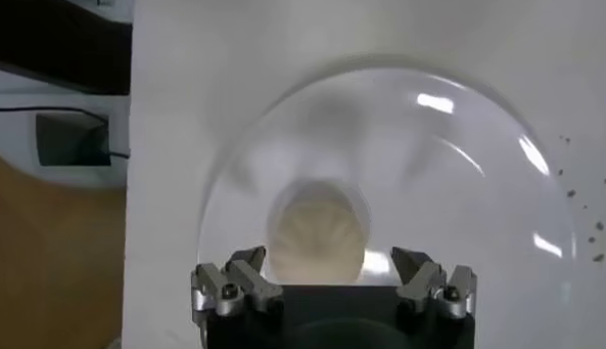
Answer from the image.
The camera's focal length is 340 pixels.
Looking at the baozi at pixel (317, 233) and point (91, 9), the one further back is point (91, 9).
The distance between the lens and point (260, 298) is 14.5 cm.
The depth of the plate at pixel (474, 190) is 29.1 cm.
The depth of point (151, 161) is 29.6 cm.
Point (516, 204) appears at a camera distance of 28.8 cm.
